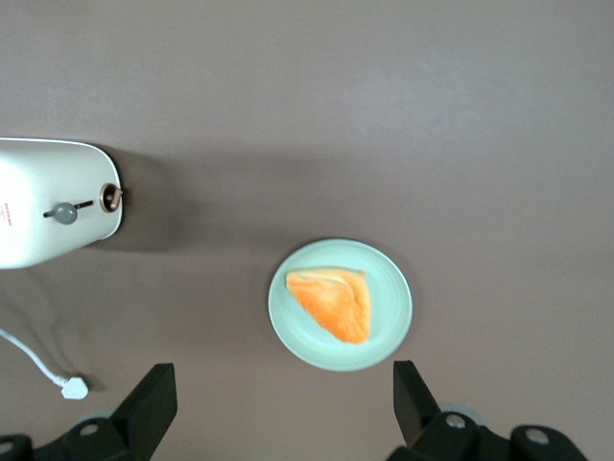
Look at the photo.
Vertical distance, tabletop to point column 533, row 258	0.0 inches
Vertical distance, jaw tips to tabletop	14.2 inches
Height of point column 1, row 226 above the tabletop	6.4 inches
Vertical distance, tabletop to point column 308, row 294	1.5 inches
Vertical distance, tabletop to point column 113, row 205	1.9 inches
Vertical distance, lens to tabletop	19.5 inches
